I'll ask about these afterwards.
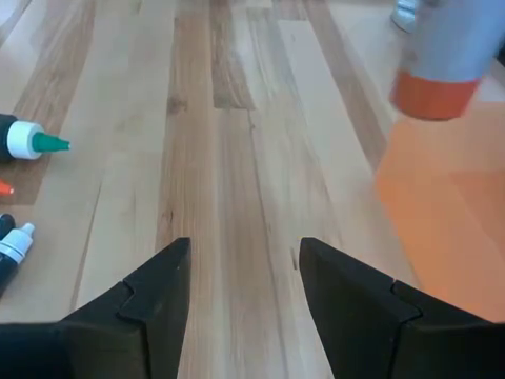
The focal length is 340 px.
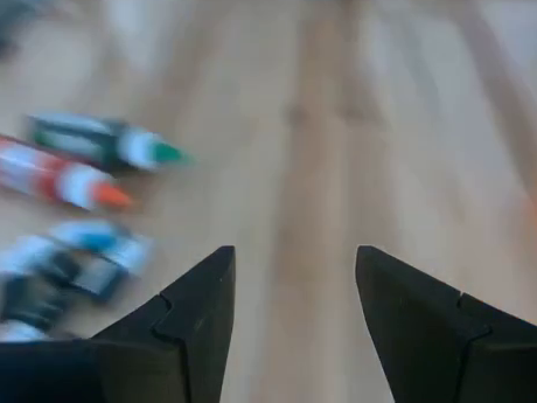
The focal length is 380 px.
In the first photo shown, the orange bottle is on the right.
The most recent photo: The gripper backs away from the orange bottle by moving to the right.
